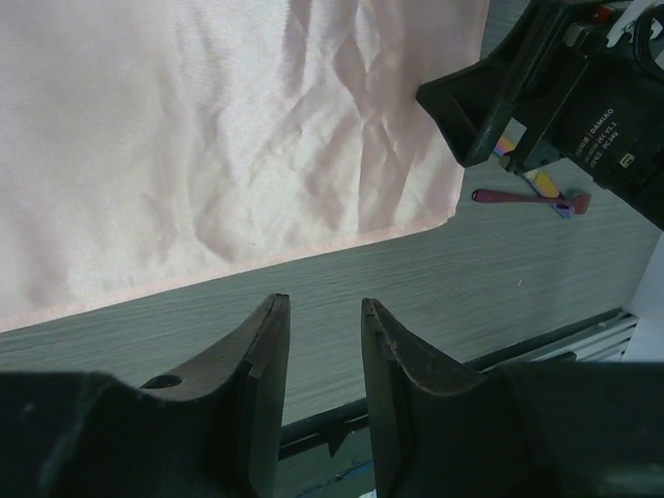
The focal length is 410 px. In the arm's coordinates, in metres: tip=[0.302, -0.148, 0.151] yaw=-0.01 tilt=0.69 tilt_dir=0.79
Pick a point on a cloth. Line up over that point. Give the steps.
Cloth: at (194, 140)
Spot straight below the gripper: (217, 207)
Error right in the image ≈ -0.008 m
Error up in the image ≈ 0.042 m
Image right, in the arm's axes = (cos(yaw), sin(yaw)) = (cos(-0.01), sin(-0.01)) = (1.000, -0.010)
Image up, in the arm's axes = (-sin(yaw), cos(yaw)) = (0.010, 1.000)
Move = error right × image right + error up × image up = -0.008 × (1.000, -0.010) + 0.042 × (0.010, 1.000) = (-0.008, 0.042) m
New position = tip + move = (0.302, -0.148) + (-0.008, 0.042) = (0.294, -0.106) m
Length of the move = √((-0.008)² + 0.042²) = 0.043 m
Lined up before the move (within 0.02 m)? 0.043 ≥ 0.02, so no
